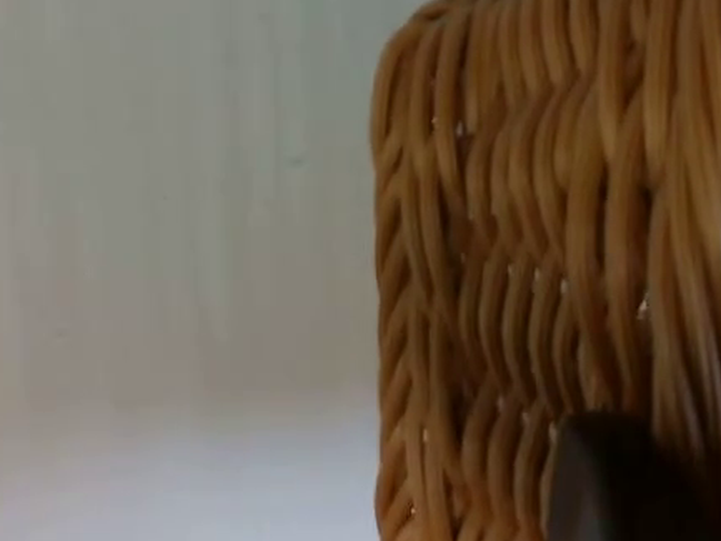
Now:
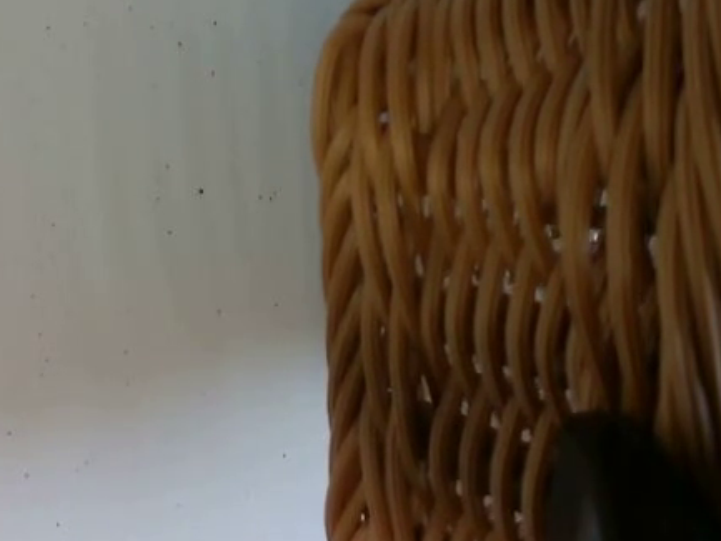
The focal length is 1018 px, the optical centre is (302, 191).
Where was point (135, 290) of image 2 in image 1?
[243, 264]
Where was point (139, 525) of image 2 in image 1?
[259, 485]
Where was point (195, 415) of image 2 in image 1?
[311, 382]
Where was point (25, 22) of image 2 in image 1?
[119, 15]
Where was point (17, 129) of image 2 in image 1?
[116, 117]
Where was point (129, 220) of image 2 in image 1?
[232, 198]
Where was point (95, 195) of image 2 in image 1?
[197, 176]
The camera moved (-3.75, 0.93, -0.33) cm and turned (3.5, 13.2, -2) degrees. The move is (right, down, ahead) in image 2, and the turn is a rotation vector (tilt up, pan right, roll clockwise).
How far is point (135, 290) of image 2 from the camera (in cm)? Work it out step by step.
Match in image 1: (243, 264)
Lens distortion: small
With the camera's turn undone = (243, 264) rotated by (-3.5, -13.2, 2) degrees = (-5, 325)
Shift in x = -5 - 135 = -140 px
Pixels from centre = -5 - 302 = -307 px
Depth = (focal length * move right - pixels from centre * move ahead) / shift = (1018 * (-3.75) - (-307) * (-0.33)) / (-140) = (-3817.5 - 101.31) / (-140) = -3918.81 / (-140) = 28.0 cm
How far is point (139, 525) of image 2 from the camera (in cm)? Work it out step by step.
Match in image 1: (259, 485)
Lens distortion: small
With the camera's turn undone = (259, 485) rotated by (-3.5, -13.2, 2) degrees = (2, 561)
Shift in x = 2 - 139 = -137 px
Pixels from centre = 2 - 302 = -300 px
Depth = (focal length * move right - pixels from centre * move ahead) / shift = (1018 * (-3.75) - (-300) * (-0.33)) / (-137) = (-3817.5 - 99) / (-137) = -3916.5 / (-137) = 28.6 cm
